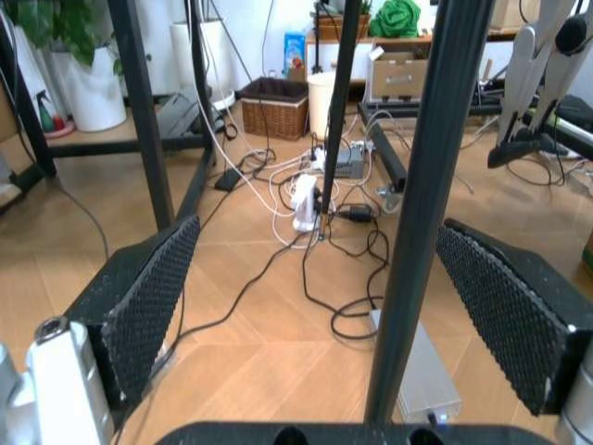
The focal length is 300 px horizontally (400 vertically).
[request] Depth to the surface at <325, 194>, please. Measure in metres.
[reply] 1.100 m
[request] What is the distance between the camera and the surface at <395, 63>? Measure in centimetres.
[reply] 194.6 cm
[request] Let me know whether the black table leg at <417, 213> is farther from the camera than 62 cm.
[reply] Nope
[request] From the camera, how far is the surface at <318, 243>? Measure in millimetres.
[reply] 1172 mm
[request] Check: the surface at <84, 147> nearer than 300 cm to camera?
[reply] Yep
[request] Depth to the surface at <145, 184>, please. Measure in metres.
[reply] 1.528 m
